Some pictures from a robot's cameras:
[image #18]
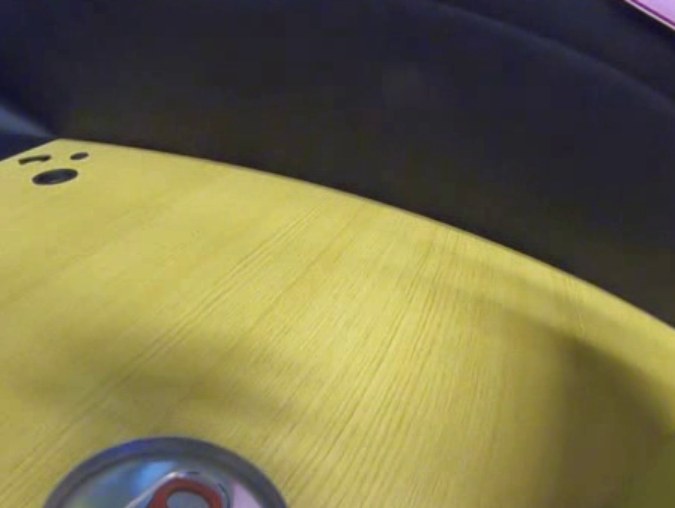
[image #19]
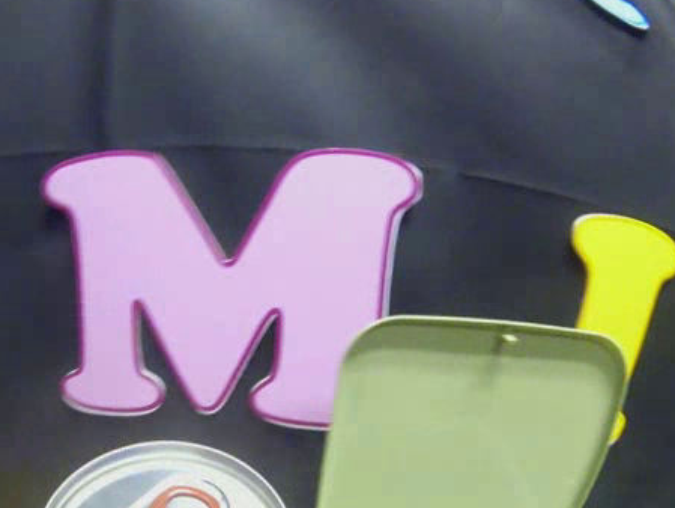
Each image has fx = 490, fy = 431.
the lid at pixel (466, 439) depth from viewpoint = 28 cm
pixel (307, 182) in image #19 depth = 44 cm
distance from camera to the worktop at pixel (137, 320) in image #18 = 28 cm
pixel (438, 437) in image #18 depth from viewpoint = 24 cm
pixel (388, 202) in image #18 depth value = 51 cm
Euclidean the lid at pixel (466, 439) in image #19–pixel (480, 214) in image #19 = 26 cm
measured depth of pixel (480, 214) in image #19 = 46 cm
